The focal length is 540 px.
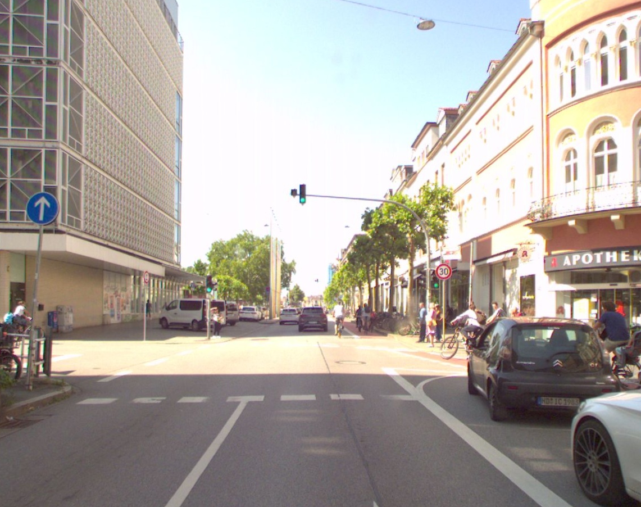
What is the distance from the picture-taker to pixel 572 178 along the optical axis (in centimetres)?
2334

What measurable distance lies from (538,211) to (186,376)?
741 inches

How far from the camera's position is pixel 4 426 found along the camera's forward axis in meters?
7.12

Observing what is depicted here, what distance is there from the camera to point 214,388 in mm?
10126

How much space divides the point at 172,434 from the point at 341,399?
9.92 ft

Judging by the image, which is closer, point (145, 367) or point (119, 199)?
point (145, 367)

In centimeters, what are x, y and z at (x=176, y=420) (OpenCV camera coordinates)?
(-203, 231, 740)

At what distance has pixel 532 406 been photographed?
7223 millimetres

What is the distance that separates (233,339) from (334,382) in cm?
1582

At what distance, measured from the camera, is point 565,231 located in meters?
23.0

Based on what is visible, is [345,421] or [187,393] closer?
[345,421]

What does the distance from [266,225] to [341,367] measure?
3997 cm

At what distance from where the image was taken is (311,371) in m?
12.6

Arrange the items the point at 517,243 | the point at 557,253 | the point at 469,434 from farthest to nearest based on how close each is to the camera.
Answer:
the point at 517,243, the point at 557,253, the point at 469,434

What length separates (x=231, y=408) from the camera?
817 cm

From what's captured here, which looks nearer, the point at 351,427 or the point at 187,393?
the point at 351,427

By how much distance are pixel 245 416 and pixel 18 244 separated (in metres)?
20.8

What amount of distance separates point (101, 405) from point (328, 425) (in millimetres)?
3969

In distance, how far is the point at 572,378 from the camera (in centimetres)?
720

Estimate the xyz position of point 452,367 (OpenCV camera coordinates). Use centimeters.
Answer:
(334, 289, 1377)

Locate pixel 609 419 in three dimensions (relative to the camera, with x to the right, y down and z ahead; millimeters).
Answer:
(2224, 1270, 4198)

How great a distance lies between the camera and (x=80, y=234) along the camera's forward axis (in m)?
30.2

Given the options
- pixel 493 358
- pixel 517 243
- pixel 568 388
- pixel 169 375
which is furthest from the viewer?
pixel 517 243
